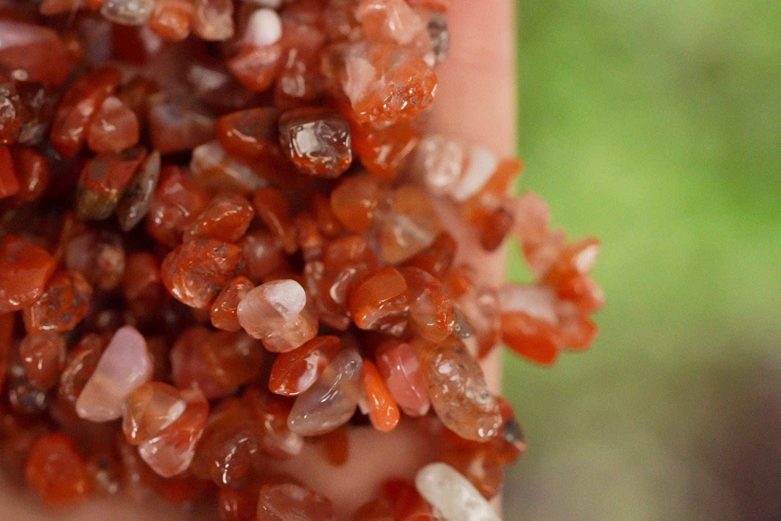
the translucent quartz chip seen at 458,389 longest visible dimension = 1.0 centimeters.
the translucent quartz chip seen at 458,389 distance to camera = 9.0 centimeters.
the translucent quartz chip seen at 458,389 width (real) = 0.5 centimeters.
